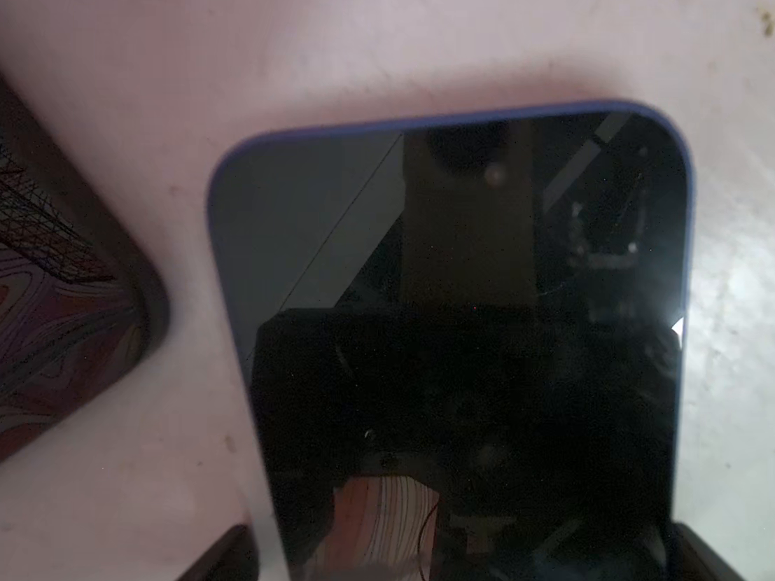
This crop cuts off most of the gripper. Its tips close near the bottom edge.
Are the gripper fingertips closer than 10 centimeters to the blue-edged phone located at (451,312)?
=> Yes
